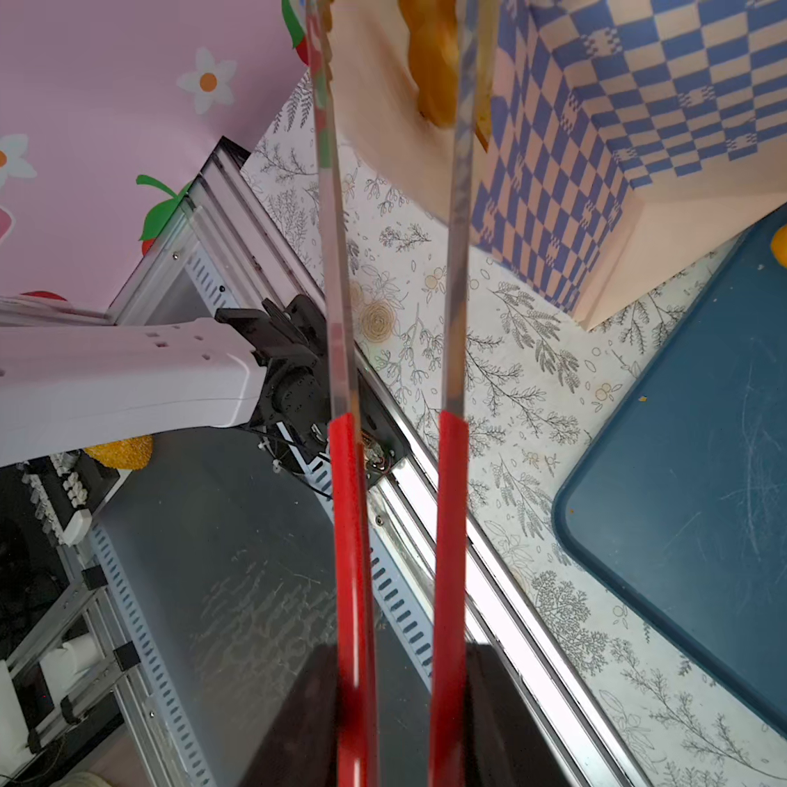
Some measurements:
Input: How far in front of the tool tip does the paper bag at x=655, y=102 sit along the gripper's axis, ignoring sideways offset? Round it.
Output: 18 cm
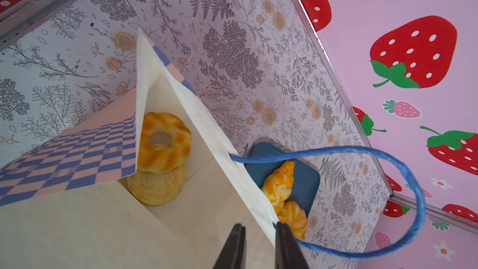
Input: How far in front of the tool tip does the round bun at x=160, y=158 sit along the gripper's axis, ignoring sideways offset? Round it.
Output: 18 cm
